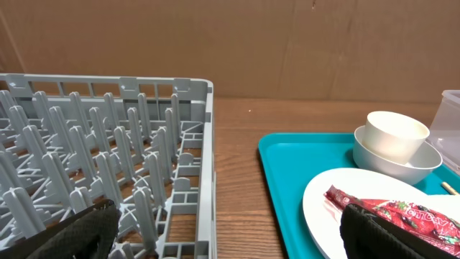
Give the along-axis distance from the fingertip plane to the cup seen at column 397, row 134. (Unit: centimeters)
22.4 centimeters forward.

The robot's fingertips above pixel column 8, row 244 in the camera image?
Yes.

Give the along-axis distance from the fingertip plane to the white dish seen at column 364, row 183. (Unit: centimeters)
19.0 centimeters forward.

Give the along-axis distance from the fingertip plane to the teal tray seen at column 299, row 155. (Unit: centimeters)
27.6 centimeters forward.

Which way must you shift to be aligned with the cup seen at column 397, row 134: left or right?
Easy: right.

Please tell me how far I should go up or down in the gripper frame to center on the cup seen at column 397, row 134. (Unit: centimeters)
The TCP, moving up or down in the gripper's own frame to center on the cup seen at column 397, row 134, needs to go 7.8 centimeters down.

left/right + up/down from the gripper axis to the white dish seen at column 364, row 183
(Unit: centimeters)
Move the gripper 19.0 centimeters right and 13.9 centimeters down.

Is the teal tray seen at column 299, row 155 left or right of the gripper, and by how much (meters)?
0.120 meters right, more or less.

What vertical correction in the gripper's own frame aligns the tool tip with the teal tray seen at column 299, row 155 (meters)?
The gripper's vertical error to the teal tray seen at column 299, row 155, expressed in its own frame, is 0.146 meters down.

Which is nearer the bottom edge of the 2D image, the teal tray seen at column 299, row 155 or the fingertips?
The fingertips are closer to the bottom edge than the teal tray seen at column 299, row 155.

